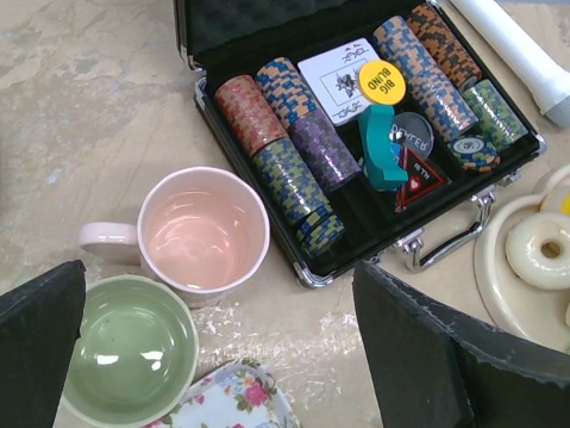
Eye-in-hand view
Closer to the jaws, the pink cup or is it the handle near [101, 239]?
a) the pink cup
b) the handle
b)

If the hand keeps moving straight where it points, how far until the fingertips are level with the floral tray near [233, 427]?
a) 20mm
b) 38mm
c) 73mm
d) 137mm
a)

